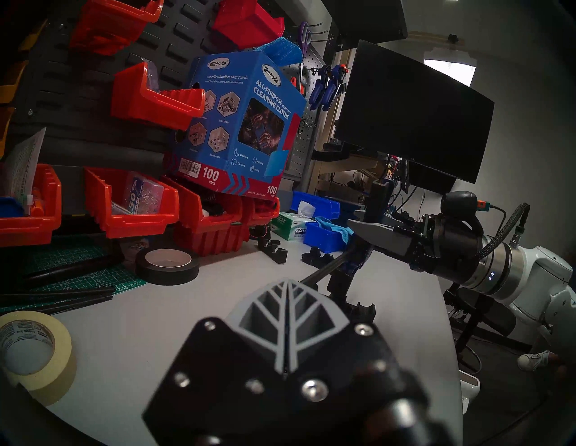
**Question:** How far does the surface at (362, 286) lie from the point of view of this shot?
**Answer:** Close to 52.4 centimetres.

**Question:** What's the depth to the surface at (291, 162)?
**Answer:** 86.9 centimetres.

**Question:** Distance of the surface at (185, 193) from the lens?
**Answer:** It's roughly 37.1 centimetres from the lens.

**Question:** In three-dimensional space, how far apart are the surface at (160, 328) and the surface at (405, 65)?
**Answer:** Roughly 99.4 centimetres.

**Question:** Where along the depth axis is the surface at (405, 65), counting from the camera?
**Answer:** 67.4 centimetres or so.

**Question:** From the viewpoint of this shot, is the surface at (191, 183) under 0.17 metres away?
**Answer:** No.

